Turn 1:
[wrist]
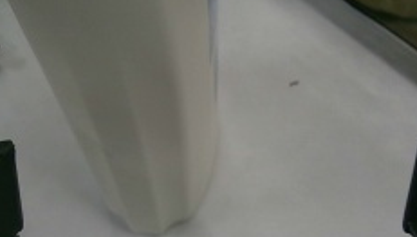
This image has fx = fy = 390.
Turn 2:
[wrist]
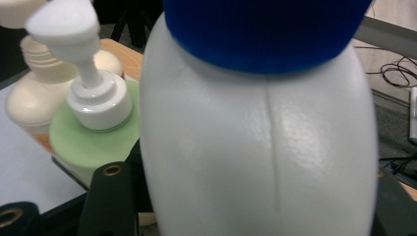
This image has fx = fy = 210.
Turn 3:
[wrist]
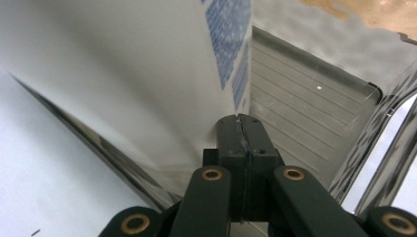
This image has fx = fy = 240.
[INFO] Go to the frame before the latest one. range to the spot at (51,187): 29.8 cm.
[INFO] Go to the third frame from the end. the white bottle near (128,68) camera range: 10.6 cm.
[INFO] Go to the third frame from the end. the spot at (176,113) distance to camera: 12.7 cm.
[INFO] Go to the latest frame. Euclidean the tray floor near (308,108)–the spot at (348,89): 3.4 cm.
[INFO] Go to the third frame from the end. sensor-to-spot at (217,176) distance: 20.0 cm.
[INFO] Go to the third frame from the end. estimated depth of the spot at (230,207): 19.1 cm.
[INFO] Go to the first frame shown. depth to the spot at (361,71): 23.9 cm.
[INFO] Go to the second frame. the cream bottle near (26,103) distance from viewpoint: 16.1 cm.
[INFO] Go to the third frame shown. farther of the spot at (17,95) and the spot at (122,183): The spot at (17,95).
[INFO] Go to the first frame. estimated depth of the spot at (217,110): 21.3 cm.
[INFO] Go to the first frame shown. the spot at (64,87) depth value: 11.3 cm.
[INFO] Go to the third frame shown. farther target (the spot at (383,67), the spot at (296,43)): The spot at (296,43).
